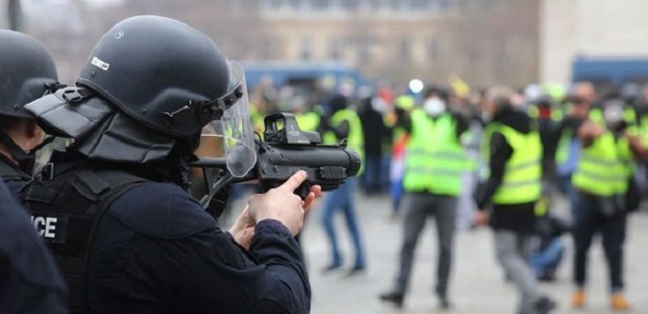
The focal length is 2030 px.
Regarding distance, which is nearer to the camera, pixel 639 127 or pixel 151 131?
pixel 151 131

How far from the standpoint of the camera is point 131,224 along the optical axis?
4189 mm

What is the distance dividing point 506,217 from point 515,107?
79 cm

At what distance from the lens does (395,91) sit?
196ft

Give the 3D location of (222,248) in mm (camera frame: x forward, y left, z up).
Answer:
(4319, 216, -196)

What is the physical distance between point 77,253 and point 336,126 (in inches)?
603

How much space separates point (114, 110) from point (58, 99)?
0.17m

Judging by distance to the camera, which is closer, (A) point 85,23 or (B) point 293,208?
(B) point 293,208

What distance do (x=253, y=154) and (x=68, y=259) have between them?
0.70m

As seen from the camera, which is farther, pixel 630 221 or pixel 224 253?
pixel 630 221

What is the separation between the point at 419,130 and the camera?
16840 mm

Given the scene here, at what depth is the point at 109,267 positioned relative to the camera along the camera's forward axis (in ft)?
13.8

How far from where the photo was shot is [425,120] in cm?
1684

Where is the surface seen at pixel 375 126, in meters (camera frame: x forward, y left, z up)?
(36.30, -0.93, 0.55)

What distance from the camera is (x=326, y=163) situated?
510 cm

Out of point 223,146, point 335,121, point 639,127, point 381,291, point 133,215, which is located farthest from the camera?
point 639,127

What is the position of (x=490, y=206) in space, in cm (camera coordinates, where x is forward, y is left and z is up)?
(1465, -120, -35)

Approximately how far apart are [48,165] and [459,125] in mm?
12351

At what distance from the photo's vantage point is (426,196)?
16.1m

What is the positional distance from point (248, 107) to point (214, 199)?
0.98 feet

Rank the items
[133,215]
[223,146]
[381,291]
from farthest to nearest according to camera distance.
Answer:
[381,291] → [223,146] → [133,215]

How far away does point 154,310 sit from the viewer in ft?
14.0

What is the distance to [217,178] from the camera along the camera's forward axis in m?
5.11
